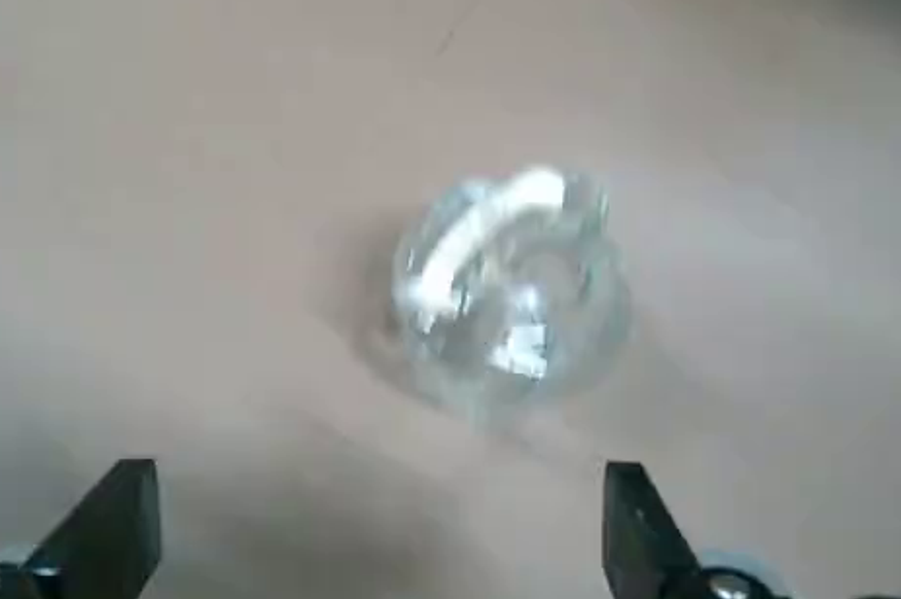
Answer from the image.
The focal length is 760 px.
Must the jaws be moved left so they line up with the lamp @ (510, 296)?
No.
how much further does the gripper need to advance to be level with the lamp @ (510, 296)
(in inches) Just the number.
3.9
